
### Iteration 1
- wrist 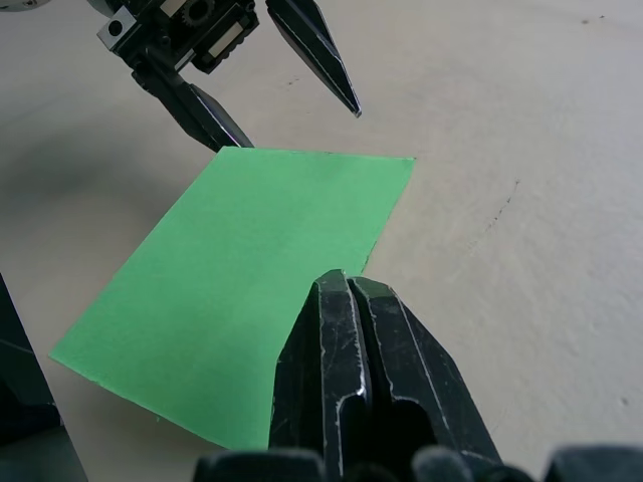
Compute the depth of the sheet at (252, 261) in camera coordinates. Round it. 14 centimetres

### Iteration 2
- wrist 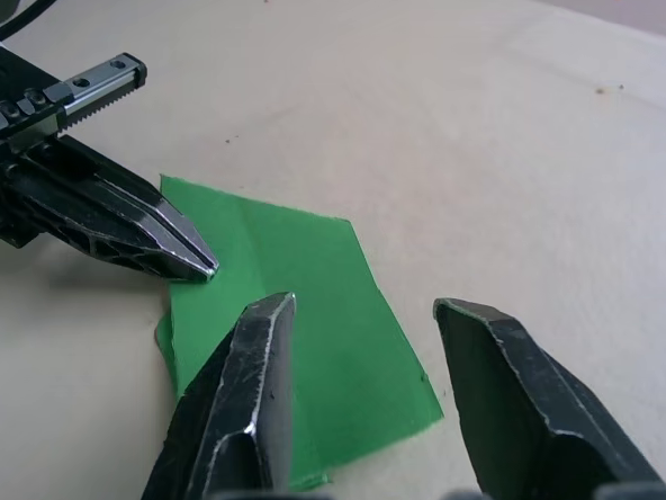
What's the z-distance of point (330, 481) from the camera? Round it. 12 centimetres
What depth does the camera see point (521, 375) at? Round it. 7 centimetres
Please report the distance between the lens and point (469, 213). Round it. 18 centimetres
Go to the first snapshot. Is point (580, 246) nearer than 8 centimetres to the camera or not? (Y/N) N

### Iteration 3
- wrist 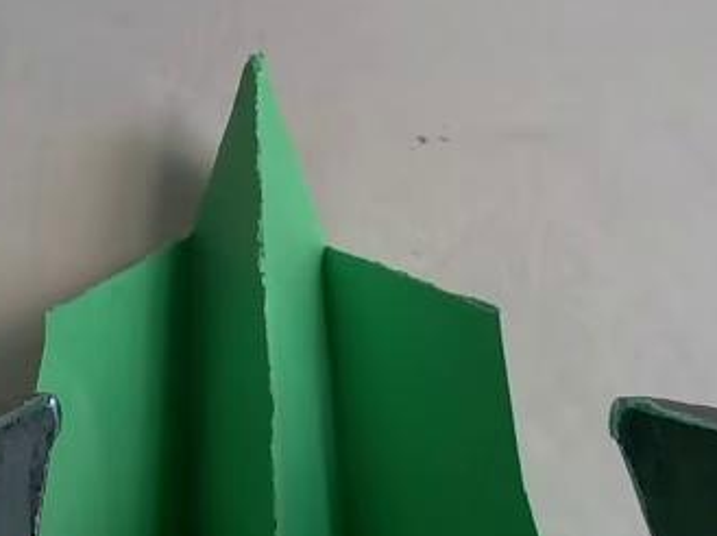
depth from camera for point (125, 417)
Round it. 14 centimetres
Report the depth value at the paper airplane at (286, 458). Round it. 13 centimetres
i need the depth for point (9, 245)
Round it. 17 centimetres
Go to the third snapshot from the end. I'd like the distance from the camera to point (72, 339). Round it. 13 centimetres
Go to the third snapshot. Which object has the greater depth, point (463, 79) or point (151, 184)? point (463, 79)
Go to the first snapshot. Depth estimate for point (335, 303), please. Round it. 7 centimetres
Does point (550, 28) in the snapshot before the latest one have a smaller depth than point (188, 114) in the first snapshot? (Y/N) N
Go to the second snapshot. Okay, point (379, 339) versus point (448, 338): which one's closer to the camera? point (448, 338)
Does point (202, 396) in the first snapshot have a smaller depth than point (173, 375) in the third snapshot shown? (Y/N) Y
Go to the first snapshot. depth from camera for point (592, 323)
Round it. 13 centimetres
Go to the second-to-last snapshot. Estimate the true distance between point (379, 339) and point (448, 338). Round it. 5 centimetres
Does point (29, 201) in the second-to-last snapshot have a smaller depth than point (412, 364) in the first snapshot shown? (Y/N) N
